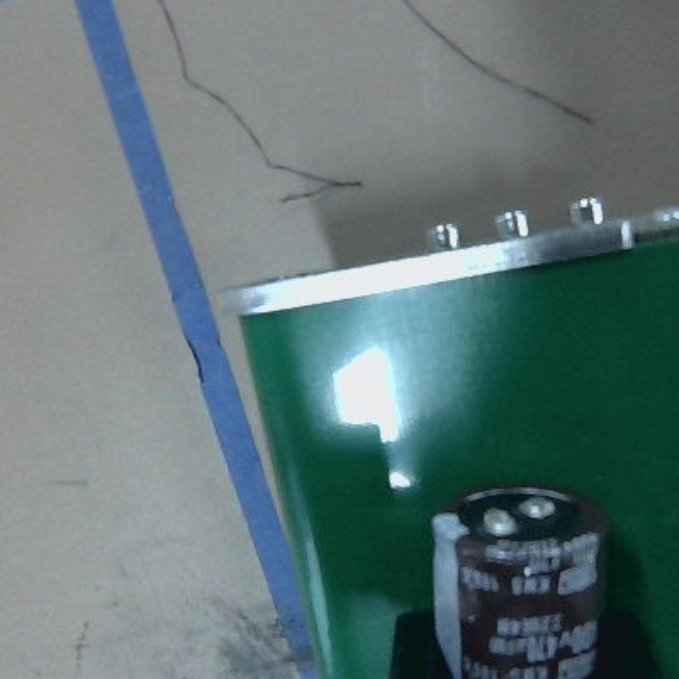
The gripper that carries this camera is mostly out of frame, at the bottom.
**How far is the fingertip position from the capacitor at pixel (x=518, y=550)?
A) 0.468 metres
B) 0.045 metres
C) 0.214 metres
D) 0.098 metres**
B

